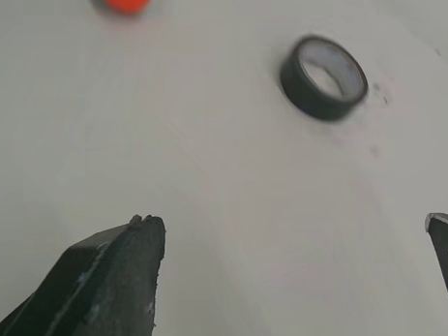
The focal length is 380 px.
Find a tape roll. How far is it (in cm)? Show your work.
Location: (323, 79)
Opposite edges: (292, 50), (351, 109)
Span in the image = √((351 - 292)² + (109 - 50)²) = 83 px
Real span ≈ 4.6 cm
Depth = focal length · real span / span in the image = 380 · 4.6 / 83 = 21.1 cm
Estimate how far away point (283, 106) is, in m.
0.202
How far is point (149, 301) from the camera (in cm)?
8.7
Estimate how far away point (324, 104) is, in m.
0.205
